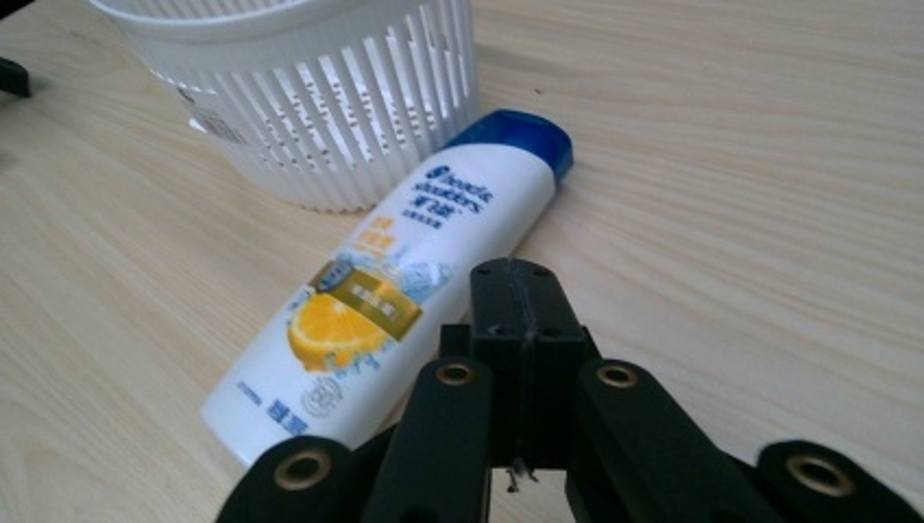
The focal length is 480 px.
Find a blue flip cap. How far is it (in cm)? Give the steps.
Position in the image: (517, 129)
Edge pixels: (472, 125), (572, 156)
Size in the image = √((572 - 472)² + (156 - 125)²) = 105 px
Real size ≈ 4.5 cm
Depth = focal length × real size / size in the image = 480 × 4.5 / 105 = 20.6 cm
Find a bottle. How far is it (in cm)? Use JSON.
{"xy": [319, 380], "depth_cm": 14.8}
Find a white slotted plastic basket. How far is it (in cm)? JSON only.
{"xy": [325, 86], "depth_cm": 16.7}
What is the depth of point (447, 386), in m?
0.07
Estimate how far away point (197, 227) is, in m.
0.24
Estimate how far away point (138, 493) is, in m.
0.17
